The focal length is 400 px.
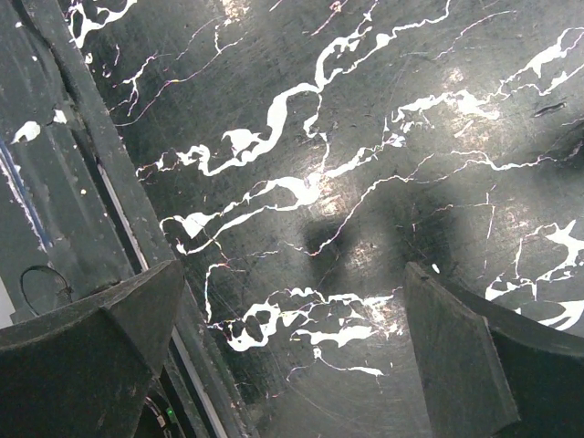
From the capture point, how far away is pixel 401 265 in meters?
0.215

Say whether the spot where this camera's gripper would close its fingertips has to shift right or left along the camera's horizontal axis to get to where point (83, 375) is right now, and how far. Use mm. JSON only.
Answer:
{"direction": "left", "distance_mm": 44}

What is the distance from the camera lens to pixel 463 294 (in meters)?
0.104

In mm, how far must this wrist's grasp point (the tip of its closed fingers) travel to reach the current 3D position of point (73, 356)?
81

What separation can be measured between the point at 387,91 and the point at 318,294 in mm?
120

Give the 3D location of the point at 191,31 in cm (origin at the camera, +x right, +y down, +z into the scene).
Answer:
(-6.1, -11.5, 24.6)

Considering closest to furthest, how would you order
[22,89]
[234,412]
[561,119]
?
[561,119] → [234,412] → [22,89]

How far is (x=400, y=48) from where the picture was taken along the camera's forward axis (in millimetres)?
205

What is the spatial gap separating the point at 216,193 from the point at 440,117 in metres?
0.138

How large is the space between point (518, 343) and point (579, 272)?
0.506ft

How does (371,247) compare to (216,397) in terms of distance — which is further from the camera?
(216,397)

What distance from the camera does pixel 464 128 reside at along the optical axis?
19.8 centimetres

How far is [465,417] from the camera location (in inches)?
3.51

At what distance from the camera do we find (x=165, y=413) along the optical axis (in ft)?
0.877

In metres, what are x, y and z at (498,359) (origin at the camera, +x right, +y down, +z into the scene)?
(0.040, 0.027, 0.073)

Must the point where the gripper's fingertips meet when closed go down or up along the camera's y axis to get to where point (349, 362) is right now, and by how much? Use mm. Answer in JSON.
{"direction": "down", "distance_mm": 66}

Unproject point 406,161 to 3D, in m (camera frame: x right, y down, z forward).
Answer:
(0.061, -0.030, 0.209)

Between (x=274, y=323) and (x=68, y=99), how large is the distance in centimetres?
21.5

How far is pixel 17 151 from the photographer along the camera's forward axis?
306 millimetres

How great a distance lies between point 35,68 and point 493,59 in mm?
306

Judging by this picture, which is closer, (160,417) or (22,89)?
(160,417)

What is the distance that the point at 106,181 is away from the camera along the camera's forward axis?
0.283 m

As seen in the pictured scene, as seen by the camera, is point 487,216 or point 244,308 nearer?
point 487,216

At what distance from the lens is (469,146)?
0.648 feet

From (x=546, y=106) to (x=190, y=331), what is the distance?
24.5 centimetres

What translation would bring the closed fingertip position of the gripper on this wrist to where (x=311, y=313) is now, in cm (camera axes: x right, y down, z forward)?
(1.2, 3.7, 8.6)

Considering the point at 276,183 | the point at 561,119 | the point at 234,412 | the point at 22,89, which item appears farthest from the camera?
the point at 22,89
